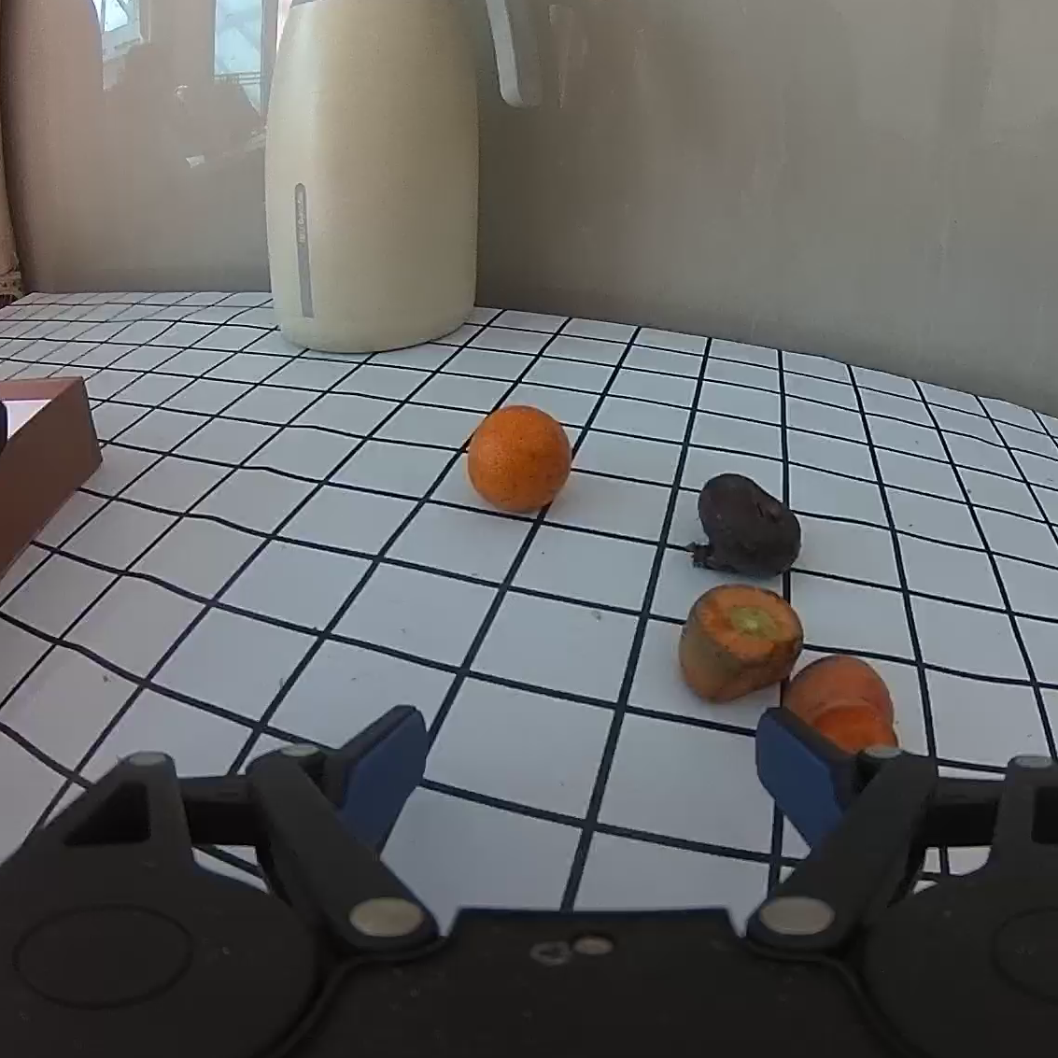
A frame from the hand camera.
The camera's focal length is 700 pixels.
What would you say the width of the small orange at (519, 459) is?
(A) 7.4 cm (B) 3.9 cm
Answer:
B
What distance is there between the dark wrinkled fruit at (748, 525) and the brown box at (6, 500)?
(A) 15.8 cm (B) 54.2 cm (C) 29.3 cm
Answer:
C
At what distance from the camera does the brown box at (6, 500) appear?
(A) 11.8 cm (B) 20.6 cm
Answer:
B
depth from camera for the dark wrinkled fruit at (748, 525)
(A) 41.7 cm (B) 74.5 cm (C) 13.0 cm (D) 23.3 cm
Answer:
D
